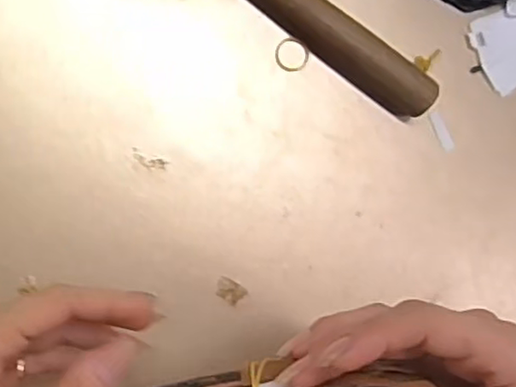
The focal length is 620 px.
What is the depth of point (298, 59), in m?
0.360
